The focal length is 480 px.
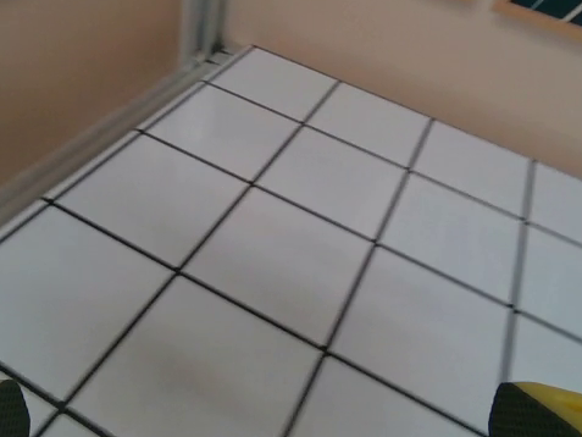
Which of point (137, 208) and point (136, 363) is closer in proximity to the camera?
point (136, 363)

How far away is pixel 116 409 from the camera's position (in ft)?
0.74

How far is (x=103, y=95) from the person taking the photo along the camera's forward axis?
0.42m

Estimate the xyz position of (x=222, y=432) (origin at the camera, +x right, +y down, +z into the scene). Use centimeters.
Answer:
(-3.3, 10.4, 22.9)

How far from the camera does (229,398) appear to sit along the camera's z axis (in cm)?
24.2

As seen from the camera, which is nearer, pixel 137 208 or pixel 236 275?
pixel 236 275

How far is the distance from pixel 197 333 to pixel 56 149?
22.2cm

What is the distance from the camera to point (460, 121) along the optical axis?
494mm

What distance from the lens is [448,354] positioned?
0.961 ft

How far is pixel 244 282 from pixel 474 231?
0.19 metres

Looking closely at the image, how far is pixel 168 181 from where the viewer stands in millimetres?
345

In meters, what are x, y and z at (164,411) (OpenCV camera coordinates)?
(-0.062, 0.095, 0.230)

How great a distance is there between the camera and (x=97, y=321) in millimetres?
255

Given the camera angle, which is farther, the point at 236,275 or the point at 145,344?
the point at 236,275

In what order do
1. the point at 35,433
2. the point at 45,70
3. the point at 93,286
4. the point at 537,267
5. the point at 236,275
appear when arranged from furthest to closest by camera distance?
the point at 537,267 > the point at 45,70 > the point at 236,275 > the point at 93,286 > the point at 35,433

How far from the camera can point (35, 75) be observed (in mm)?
336

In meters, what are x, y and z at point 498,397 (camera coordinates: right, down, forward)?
(0.040, 0.035, 0.095)

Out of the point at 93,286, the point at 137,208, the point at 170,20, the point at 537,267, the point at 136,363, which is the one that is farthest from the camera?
the point at 170,20

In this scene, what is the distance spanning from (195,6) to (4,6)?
23.9cm

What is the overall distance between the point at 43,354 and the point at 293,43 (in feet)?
1.32

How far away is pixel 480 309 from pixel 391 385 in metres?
0.09

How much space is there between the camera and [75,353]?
0.24 metres

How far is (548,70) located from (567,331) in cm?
23.9
